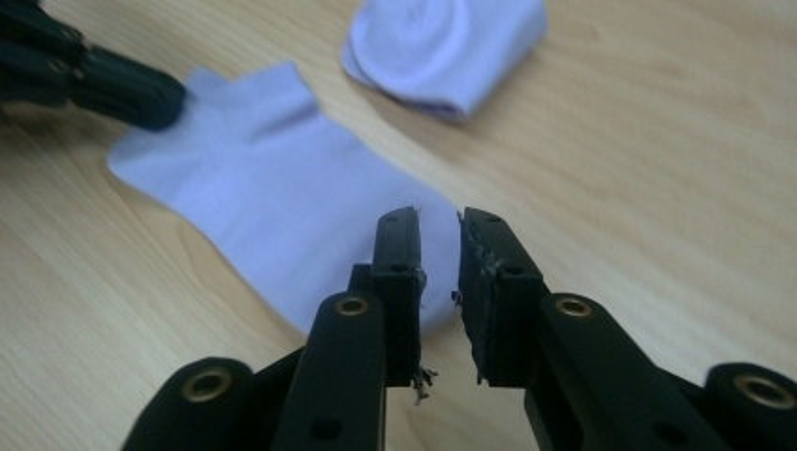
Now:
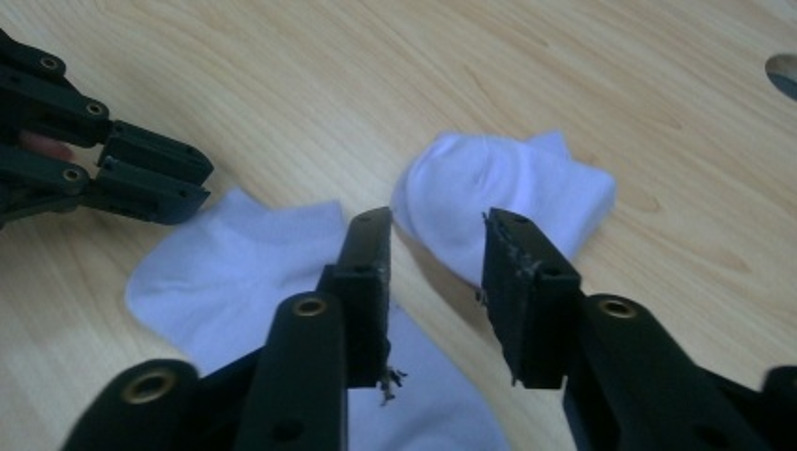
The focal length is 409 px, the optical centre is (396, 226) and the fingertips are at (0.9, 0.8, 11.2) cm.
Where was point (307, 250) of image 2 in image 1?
[272, 108]
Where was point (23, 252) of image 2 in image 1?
[20, 151]
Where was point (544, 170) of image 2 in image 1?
[477, 5]
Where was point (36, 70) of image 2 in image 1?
out of view
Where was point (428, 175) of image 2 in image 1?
[369, 23]
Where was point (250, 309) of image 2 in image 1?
[226, 166]
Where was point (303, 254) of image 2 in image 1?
[269, 112]
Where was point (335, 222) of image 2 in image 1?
[292, 80]
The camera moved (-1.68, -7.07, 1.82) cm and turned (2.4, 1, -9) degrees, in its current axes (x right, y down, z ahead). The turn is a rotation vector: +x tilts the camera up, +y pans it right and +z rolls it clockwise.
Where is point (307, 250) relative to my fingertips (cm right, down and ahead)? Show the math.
Match in image 1: (272, 108)
Lens distortion: small
Corrected for the turn = (272, 108) rotated by (-2.4, -1, 9) degrees = (284, 107)
Parallax in y = 107 - 250 = -143 px
Pixels from centre = 107 - 226 = -119 px
Depth = (focal length · move down - pixels from centre · move ahead) / parallax = (409 · (-7.07) - (-119) · 1.82) / (-143) = (-2891.63 - (-216.58)) / (-143) = -2675.05 / (-143) = 18.7 cm
Right of the camera = (x - centre x) · depth / focal length = (307 - 396) · 18.7 / 409 = -4.1 cm
Down from the camera = (y - centre y) · depth / focal length = (250 - 226) · 18.7 / 409 = 1.1 cm
From the fingertips = (right, down, depth) - fingertips = (-4.1, 1.1, 18.7) - (0.9, 0.8, 11.2) = (-5.0, 0.3, 7.5) cm
Would closing now pinch that exact spot? no
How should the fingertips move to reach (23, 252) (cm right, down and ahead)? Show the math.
Match in image 1: (20, 151)
Lens distortion: small
Corrected for the turn = (20, 151) rotated by (-2.4, -1, 9) degrees = (26, 109)
Parallax in y = 109 - 252 = -143 px
Pixels from centre = 109 - 226 = -117 px
Depth = (focal length · move down - pixels from centre · move ahead) / parallax = (409 · (-7.07) - (-117) · 1.82) / (-143) = (-2891.63 - (-212.94)) / (-143) = -2678.69 / (-143) = 18.7 cm
Right of the camera = (x - centre x) · depth / focal length = (23 - 396) · 18.7 / 409 = -17.1 cm
Down from the camera = (y - centre y) · depth / focal length = (252 - 226) · 18.7 / 409 = 1.2 cm
From the fingertips = (right, down, depth) - fingertips = (-17.1, 1.2, 18.7) - (0.9, 0.8, 11.2) = (-18.0, 0.4, 7.5) cm
Would closing now pinch that exact spot? no
